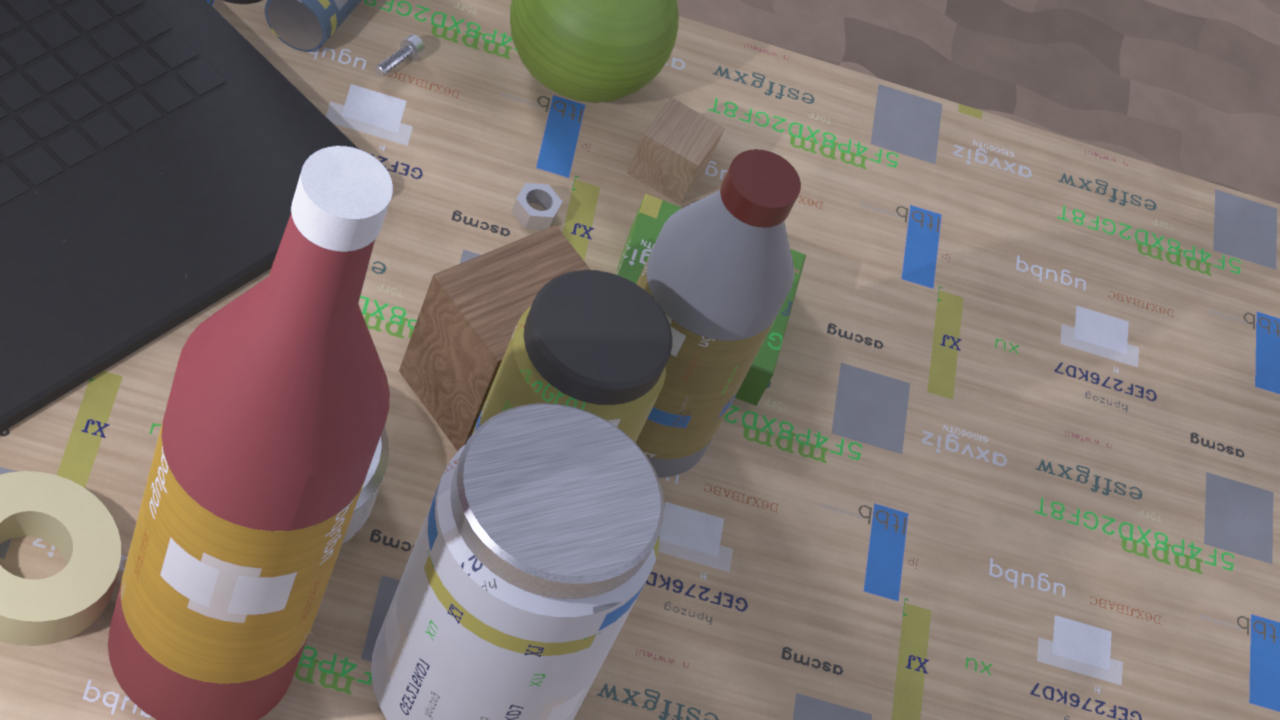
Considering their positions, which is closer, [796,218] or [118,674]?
[118,674]

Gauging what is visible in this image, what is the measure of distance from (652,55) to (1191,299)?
299 millimetres

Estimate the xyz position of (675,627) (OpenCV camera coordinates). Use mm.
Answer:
(15, 114, 1232)

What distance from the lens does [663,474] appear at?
1275 mm

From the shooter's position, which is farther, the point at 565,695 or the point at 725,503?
the point at 725,503

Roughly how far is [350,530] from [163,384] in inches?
4.25

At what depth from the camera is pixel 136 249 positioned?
1.256 metres

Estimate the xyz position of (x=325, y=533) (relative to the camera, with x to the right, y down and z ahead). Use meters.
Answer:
(-0.114, 0.063, 1.045)

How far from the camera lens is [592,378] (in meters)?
1.130

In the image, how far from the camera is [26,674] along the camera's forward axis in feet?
3.725

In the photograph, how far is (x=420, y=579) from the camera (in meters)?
1.099

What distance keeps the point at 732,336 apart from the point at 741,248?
1.74 inches

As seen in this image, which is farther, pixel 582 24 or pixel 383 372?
pixel 582 24

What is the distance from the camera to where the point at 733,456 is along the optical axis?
1.295 m

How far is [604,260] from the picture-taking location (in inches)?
52.79

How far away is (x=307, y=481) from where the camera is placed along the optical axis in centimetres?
100.4

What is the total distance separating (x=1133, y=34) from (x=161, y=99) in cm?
136.3
